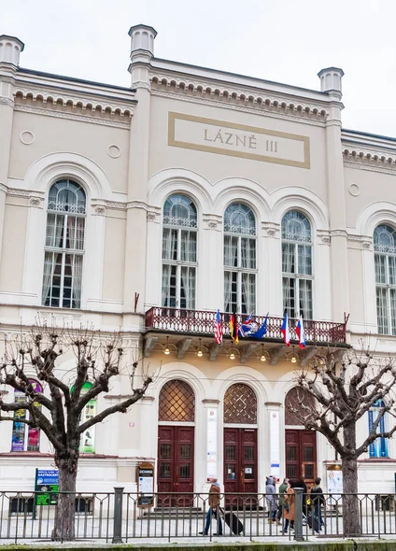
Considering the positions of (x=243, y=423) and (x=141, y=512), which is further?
(x=243, y=423)

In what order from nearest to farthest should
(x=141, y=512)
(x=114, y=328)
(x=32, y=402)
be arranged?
(x=32, y=402)
(x=141, y=512)
(x=114, y=328)

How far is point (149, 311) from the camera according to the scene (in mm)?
28220

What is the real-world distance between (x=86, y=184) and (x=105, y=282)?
4132 mm

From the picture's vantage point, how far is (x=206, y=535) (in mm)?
19062

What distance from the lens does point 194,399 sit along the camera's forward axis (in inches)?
1146

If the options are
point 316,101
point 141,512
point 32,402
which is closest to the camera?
point 32,402

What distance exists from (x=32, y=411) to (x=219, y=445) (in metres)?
12.4

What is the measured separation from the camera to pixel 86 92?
98.5ft

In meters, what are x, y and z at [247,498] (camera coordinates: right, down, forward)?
(1.63, 7.27, 23.95)

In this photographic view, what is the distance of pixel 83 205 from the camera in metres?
29.6

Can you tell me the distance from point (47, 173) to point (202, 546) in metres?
17.5

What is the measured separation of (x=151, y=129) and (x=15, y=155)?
19.0ft

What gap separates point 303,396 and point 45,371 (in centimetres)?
1387

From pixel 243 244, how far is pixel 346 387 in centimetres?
744

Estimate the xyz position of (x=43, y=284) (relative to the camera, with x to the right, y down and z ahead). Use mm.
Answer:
(-5949, 342, 28238)

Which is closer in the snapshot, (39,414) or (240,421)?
(39,414)

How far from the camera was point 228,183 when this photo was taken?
1246 inches

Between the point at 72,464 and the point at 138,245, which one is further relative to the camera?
the point at 138,245

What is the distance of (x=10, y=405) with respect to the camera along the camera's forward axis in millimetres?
17878

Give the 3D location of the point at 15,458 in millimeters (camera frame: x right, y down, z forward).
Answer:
(-6412, 6413, 25770)

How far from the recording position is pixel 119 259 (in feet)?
95.9

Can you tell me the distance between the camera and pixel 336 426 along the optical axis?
72.3 feet
